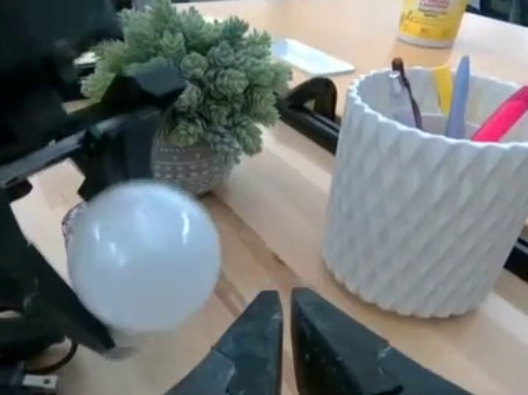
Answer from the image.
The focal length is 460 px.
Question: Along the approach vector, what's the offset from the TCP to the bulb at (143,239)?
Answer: 5.7 cm along the approach axis.

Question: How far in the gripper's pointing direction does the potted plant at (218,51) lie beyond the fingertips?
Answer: The potted plant at (218,51): 23.4 cm.

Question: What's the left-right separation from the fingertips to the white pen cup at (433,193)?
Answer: 7.9 cm to the right, more or less.

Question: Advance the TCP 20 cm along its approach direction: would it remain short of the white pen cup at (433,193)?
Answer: no

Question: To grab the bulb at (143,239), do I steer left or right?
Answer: It's left for the bulb at (143,239).

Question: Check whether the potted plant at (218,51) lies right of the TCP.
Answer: no

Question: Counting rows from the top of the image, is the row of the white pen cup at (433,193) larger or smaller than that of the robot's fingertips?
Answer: The row number is smaller for the white pen cup at (433,193).

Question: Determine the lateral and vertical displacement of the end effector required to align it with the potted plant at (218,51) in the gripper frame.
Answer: Go 3.0 cm to the left and 6.4 cm up.

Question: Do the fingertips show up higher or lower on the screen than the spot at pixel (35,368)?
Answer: In the image, the fingertips appear higher than the spot at pixel (35,368).

